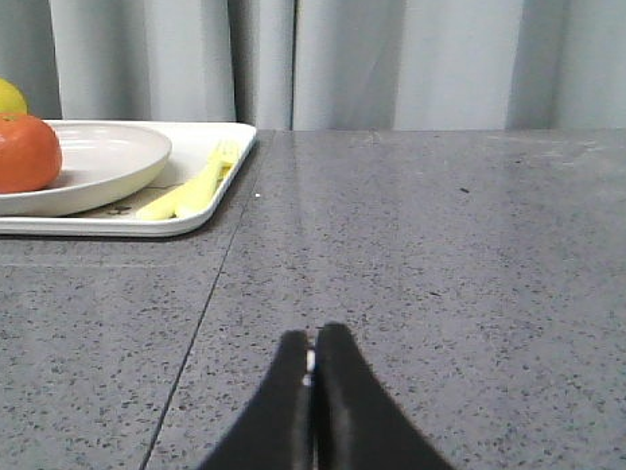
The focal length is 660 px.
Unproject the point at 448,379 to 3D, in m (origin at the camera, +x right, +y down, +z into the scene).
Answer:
(0.060, 0.064, 0.299)

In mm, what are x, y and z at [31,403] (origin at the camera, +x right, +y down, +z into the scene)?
(-118, 70, 285)

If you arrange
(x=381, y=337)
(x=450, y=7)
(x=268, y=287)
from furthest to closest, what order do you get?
(x=450, y=7)
(x=268, y=287)
(x=381, y=337)

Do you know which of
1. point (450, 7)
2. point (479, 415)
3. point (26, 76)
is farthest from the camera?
point (26, 76)

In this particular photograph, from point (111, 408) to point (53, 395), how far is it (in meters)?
0.029

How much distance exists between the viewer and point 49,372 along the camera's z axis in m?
0.306

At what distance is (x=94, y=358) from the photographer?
1.031 ft

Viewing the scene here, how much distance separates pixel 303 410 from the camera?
0.087 metres

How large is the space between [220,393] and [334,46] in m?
0.477

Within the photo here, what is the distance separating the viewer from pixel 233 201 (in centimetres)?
51.0

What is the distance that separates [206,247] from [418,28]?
389 millimetres

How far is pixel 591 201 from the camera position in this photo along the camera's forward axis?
0.503m

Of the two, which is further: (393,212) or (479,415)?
(393,212)

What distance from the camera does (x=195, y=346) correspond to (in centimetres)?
32.3

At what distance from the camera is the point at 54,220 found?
435 millimetres

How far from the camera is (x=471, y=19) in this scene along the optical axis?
26.42 inches

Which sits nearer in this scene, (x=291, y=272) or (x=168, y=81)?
(x=291, y=272)

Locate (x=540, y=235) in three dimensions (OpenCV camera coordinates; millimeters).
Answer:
(151, 0, 444)

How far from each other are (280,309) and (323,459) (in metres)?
0.264

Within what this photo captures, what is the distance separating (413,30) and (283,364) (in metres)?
0.649

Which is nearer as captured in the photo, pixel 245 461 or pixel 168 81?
pixel 245 461

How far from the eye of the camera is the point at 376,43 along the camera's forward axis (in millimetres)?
701

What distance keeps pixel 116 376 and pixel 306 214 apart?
0.212 metres
